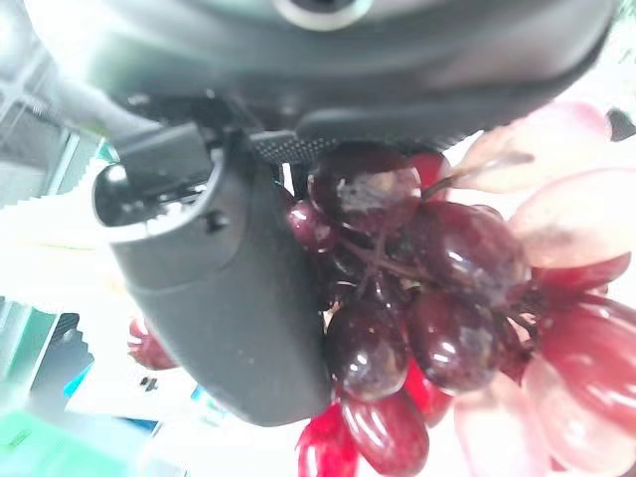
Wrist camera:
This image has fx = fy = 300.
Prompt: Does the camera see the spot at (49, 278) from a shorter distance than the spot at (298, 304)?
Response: no

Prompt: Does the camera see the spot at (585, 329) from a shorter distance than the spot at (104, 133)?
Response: no

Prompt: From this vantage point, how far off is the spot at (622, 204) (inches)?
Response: around 2.6 in

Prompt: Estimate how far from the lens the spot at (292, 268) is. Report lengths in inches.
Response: around 2.8 in

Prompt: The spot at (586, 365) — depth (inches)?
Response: around 2.8 in

